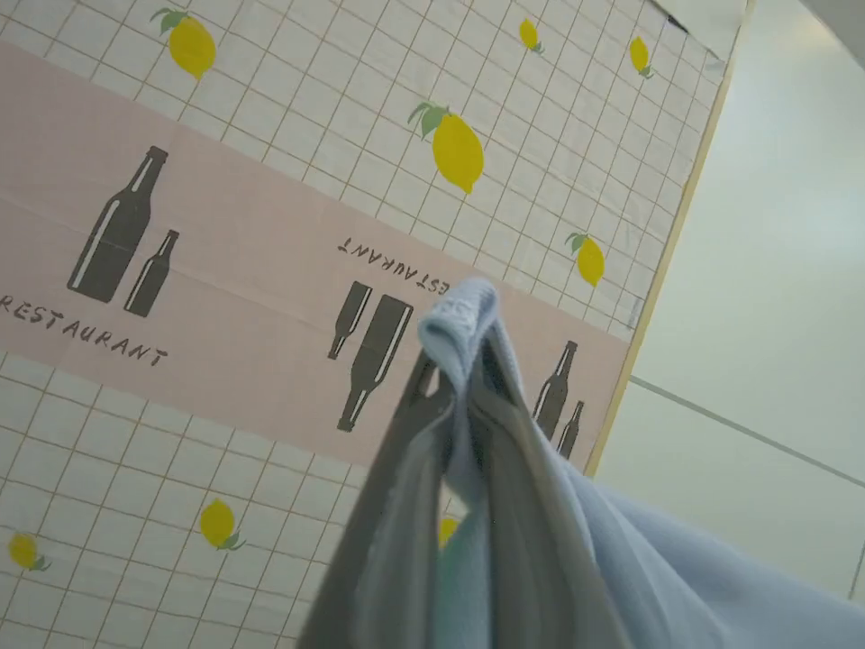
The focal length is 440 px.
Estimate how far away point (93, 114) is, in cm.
49.0
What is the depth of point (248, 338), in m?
0.537
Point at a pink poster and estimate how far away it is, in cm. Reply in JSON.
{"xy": [87, 240], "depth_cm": 48.9}
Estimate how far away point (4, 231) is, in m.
0.466
